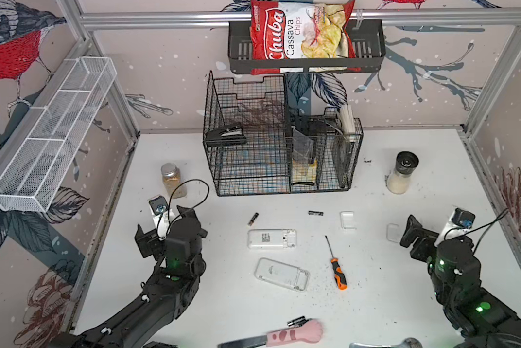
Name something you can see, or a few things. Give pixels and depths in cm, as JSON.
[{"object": "black gold battery in remote", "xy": [299, 321], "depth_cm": 82.2}, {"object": "black wire basket", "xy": [250, 143], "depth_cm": 88.7}, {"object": "black lid shaker jar", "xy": [406, 162], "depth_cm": 99.2}, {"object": "black stapler in basket", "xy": [226, 136], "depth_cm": 91.1}]
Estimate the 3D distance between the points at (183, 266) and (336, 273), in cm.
39.9
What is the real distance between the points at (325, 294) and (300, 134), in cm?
42.2
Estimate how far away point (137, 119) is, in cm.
123.9
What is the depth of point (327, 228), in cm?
99.8
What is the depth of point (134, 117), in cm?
123.3
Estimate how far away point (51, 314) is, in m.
0.845
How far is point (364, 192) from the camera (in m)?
1.072
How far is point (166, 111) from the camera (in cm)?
121.9
